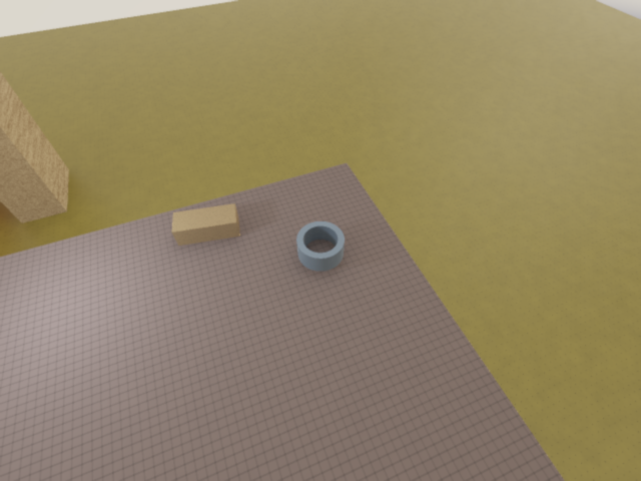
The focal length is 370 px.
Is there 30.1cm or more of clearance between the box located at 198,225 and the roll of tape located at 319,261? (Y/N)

N

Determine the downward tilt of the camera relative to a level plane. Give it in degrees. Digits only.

51

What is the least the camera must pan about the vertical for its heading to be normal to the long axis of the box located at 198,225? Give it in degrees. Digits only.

11

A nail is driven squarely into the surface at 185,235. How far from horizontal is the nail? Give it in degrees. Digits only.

1

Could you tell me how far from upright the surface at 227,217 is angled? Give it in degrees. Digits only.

89

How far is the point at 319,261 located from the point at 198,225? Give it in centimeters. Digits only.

28.7

